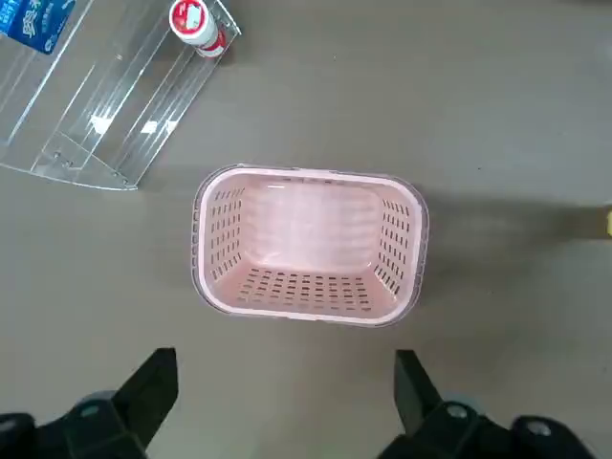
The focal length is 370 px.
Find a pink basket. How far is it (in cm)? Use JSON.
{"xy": [304, 244], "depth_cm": 64.8}
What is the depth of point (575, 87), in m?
0.598
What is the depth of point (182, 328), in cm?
68.8
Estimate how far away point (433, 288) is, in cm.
66.4
